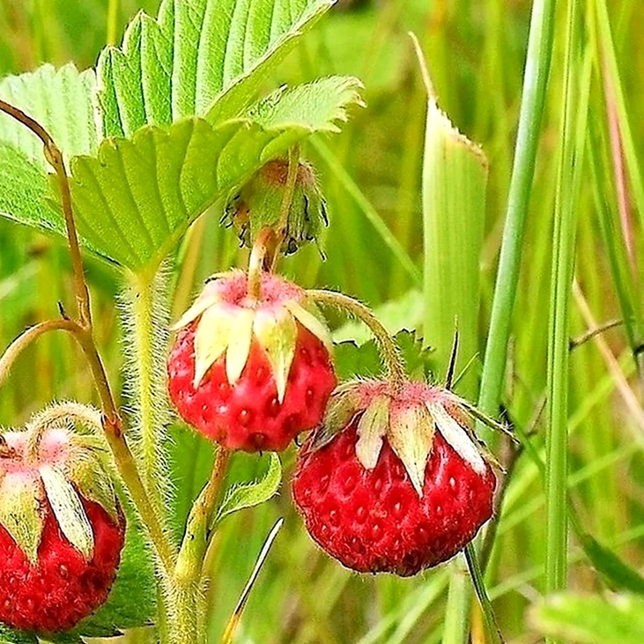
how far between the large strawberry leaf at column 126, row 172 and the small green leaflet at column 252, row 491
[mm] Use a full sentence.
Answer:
The distance from the large strawberry leaf at column 126, row 172 to the small green leaflet at column 252, row 491 is 25 mm.
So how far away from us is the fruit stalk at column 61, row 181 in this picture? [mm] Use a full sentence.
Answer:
In camera coordinates, the fruit stalk at column 61, row 181 has a depth of 127 mm.
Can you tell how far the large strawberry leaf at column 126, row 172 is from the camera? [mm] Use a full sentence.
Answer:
From the viewpoint of this photo, the large strawberry leaf at column 126, row 172 is 131 mm away.
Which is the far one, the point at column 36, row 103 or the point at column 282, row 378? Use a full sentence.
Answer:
Seen from the camera, of the point at column 36, row 103 and the point at column 282, row 378 the further one is the point at column 36, row 103.
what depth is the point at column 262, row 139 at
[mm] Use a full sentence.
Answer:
From the viewpoint of this photo, the point at column 262, row 139 is 128 mm away.
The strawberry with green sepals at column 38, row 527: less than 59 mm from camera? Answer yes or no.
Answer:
No
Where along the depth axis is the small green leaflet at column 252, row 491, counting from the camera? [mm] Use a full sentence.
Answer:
The small green leaflet at column 252, row 491 sits 137 mm from the camera.
